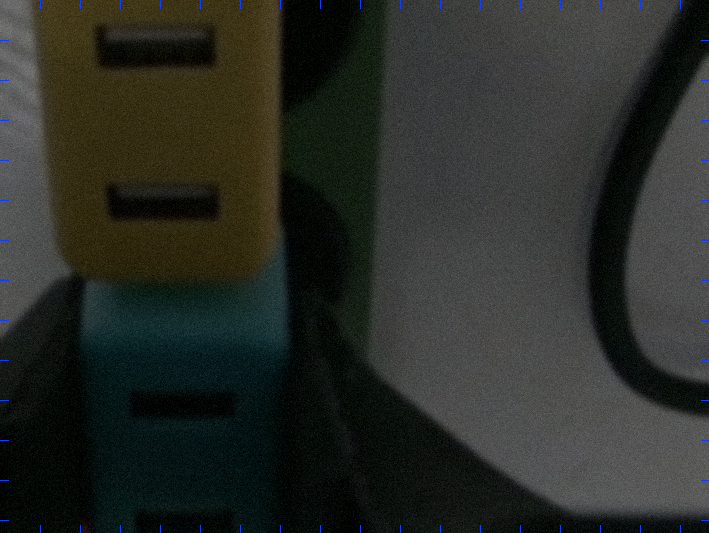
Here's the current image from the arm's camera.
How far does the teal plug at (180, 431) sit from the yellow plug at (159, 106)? roughly 1.6 inches
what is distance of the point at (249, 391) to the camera roughly 4.9 inches
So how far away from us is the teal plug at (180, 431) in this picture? roughly 4.9 inches
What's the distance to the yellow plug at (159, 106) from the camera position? roughly 4.2 inches
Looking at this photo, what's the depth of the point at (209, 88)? roughly 4.2 inches
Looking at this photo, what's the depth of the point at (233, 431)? roughly 5.0 inches
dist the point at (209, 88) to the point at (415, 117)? roughly 3.6 inches
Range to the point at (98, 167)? roughly 4.3 inches
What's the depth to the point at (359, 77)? roughly 6.3 inches
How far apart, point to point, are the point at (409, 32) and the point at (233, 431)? roughly 3.5 inches
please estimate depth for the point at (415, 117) roughly 7.6 inches
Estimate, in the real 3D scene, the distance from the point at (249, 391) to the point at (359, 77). roughly 2.3 inches
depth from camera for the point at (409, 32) roughly 7.3 inches
